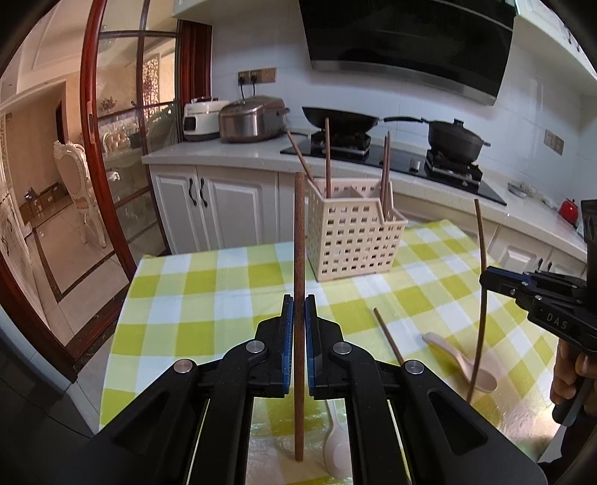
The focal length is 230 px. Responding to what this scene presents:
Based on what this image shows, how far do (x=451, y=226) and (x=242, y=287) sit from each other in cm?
57.7

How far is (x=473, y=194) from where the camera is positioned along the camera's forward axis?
0.542 meters

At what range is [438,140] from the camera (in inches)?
25.88

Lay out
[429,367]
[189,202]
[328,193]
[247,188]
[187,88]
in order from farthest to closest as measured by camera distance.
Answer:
[187,88] > [189,202] > [247,188] > [328,193] > [429,367]

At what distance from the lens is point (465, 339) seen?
26.5 centimetres

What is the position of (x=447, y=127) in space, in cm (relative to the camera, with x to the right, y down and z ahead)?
(51.5, -41.8, 60.2)

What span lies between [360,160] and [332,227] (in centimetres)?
48.2

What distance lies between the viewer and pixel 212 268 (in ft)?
1.285

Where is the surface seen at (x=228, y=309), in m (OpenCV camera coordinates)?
(-0.105, 0.093, 0.319)

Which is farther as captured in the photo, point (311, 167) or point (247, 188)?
point (247, 188)

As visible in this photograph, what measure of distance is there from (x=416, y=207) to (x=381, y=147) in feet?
1.662

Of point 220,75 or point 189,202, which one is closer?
point 189,202

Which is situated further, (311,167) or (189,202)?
(189,202)

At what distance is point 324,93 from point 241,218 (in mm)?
777

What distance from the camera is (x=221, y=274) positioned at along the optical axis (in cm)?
38.1

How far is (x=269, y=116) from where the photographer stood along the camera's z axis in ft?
2.980

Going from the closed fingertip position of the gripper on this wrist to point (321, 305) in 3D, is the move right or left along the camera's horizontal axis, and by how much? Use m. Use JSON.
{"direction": "right", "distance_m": 0.032}

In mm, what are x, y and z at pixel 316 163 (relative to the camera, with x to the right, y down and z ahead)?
(47, -241, 638)

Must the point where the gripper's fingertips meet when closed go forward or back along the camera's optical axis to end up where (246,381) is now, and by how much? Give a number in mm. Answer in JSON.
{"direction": "back", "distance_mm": 68}

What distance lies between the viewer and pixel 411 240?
48.7cm

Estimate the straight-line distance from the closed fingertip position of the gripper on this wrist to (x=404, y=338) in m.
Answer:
0.229

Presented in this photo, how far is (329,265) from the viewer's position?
354mm

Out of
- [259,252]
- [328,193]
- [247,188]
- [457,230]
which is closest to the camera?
[328,193]

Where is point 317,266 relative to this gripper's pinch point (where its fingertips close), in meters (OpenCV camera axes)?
(0.027, -0.003, 0.228)

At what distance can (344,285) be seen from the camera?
0.369 metres

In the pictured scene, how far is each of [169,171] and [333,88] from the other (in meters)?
0.910

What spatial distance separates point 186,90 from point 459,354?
1.724m
